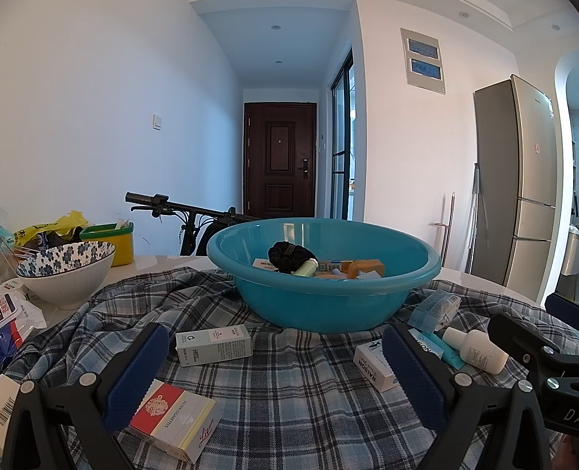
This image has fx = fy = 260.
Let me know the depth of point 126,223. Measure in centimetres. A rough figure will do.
approx. 52 centimetres

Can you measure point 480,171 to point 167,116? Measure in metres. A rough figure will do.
approx. 2.24 metres

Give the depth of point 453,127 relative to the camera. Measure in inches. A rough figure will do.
approx. 58 inches

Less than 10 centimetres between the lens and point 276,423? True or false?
false

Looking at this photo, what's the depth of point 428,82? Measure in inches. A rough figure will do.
approx. 55 inches

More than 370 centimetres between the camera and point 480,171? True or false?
false

